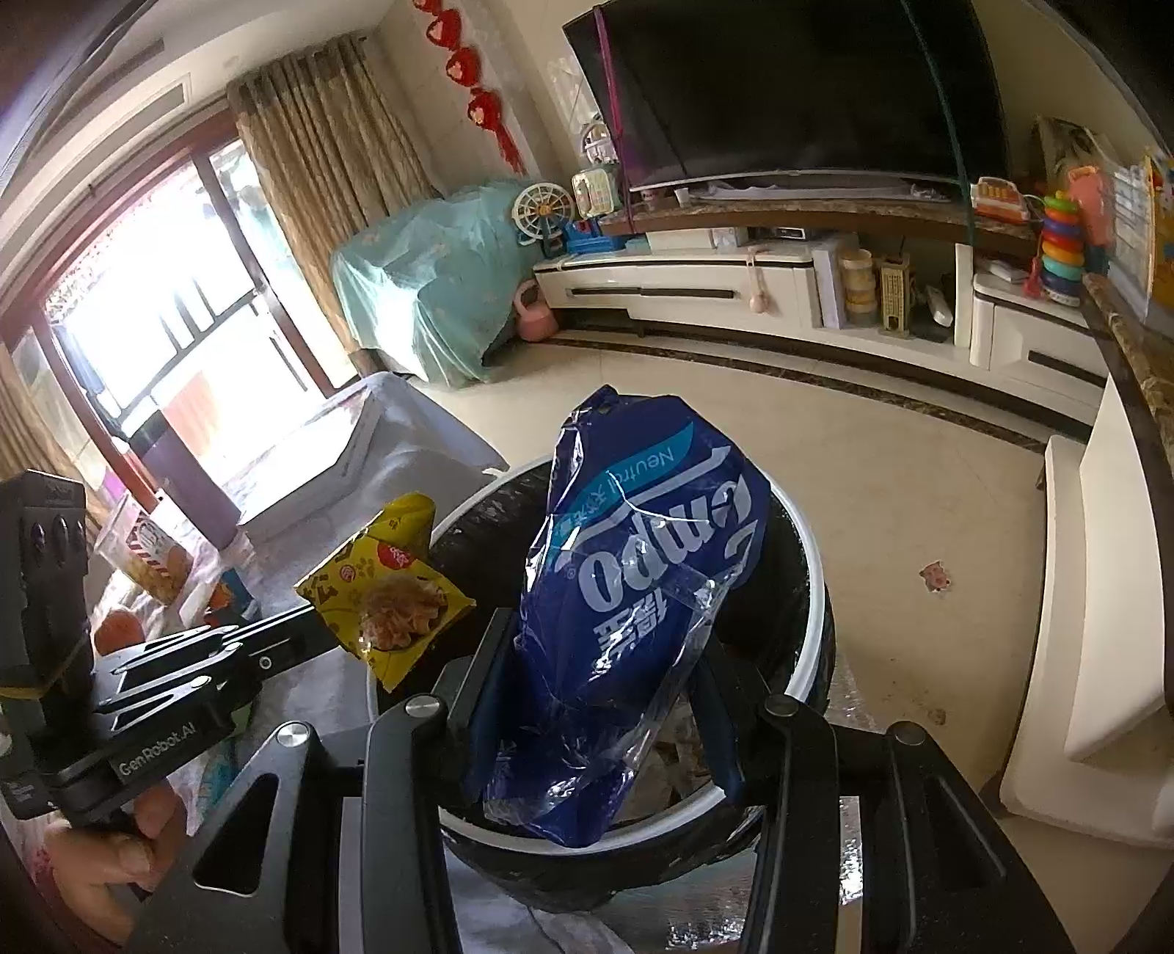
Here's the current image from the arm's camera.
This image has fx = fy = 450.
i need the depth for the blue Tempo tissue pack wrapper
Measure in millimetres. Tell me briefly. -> Estimated at 92 millimeters.
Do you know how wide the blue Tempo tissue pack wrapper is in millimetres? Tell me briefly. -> Just about 41 millimeters.
